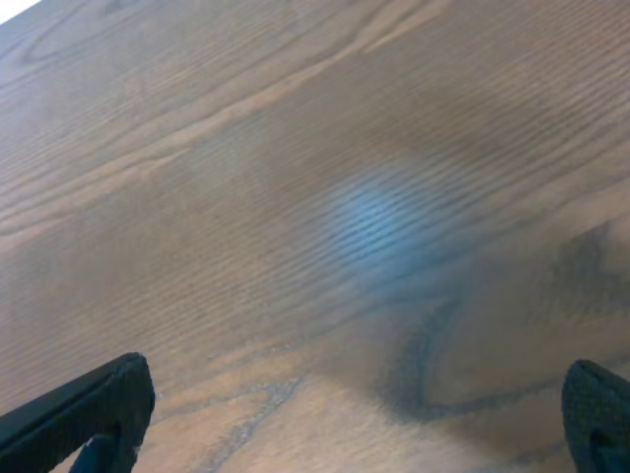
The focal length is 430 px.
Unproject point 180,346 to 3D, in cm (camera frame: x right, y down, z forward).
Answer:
(-7.2, 6.0, 23.8)

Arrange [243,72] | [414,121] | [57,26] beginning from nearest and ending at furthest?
[414,121], [243,72], [57,26]

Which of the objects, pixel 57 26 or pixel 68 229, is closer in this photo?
pixel 68 229

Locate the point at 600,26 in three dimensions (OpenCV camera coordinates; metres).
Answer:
(0.162, -0.119, 0.226)

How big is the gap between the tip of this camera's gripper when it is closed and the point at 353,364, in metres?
0.107

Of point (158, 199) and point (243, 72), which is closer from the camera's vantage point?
point (158, 199)

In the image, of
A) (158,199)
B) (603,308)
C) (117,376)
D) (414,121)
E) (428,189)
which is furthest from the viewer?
(158,199)

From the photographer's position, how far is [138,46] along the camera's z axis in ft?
1.291

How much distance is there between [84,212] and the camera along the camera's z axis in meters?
0.318

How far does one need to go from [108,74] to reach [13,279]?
0.191 m

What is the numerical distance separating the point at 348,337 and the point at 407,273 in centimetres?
4.2

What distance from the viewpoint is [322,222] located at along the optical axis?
0.239 metres

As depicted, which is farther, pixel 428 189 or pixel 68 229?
pixel 68 229

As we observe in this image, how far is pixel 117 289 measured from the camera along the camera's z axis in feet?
0.897

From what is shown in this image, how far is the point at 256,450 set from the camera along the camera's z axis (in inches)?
7.81

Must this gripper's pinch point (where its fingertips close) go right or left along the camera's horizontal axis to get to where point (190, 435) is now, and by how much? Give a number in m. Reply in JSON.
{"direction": "left", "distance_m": 0.069}

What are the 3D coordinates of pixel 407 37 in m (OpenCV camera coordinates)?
(0.062, -0.132, 0.277)

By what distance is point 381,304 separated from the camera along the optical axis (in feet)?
0.674

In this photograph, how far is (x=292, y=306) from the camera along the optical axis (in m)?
0.223

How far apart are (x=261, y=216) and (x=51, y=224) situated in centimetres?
17.4

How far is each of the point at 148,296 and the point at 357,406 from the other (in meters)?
0.144

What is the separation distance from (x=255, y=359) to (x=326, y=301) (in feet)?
0.151

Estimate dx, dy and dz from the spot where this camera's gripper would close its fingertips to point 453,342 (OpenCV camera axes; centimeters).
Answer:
(5.3, 1.3, 9.1)

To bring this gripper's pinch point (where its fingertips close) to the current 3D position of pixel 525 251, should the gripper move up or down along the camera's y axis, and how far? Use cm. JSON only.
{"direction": "up", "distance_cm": 2.7}

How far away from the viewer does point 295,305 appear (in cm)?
22.3

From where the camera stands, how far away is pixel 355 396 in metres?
0.192
